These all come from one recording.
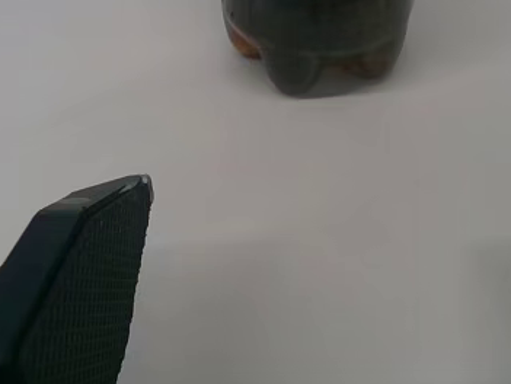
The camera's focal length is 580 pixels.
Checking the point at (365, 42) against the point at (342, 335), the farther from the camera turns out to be the point at (365, 42).
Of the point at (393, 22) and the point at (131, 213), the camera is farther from the point at (393, 22).
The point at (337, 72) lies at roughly 187 millimeters from the camera.
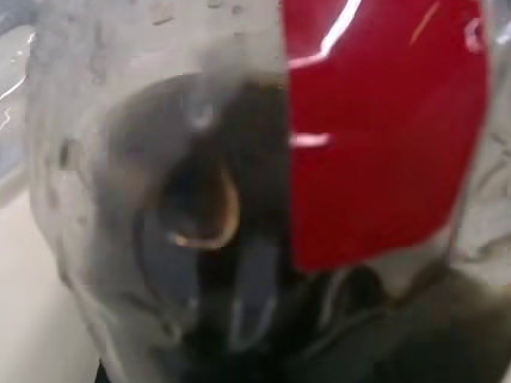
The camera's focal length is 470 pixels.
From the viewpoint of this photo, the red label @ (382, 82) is 104 millimeters away.
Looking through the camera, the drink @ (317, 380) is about 82 millimeters away.
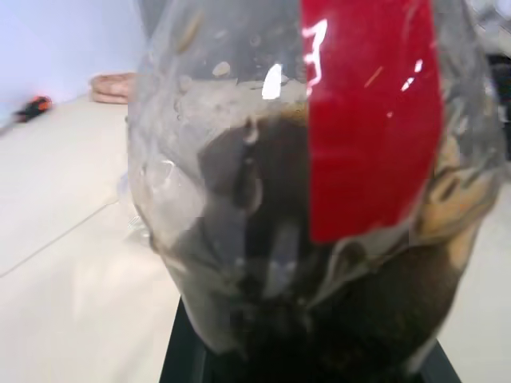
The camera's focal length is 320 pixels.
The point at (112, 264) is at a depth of 227 millimeters.
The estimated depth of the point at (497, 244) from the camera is 195 millimeters.
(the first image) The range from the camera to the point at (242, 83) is 192 millimeters.
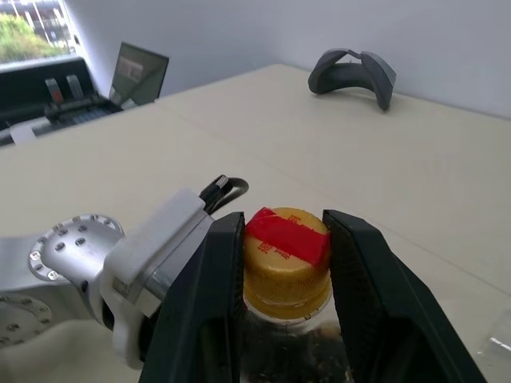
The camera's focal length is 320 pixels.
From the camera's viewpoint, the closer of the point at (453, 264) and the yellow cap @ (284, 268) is the yellow cap @ (284, 268).
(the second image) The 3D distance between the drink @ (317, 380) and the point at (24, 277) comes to 125 millimeters.
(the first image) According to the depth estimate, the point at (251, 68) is 196 millimeters from the camera.
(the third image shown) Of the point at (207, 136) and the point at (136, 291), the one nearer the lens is the point at (207, 136).
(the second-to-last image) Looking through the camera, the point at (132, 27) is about 790 millimeters away.
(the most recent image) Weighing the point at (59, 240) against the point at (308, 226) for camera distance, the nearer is the point at (308, 226).
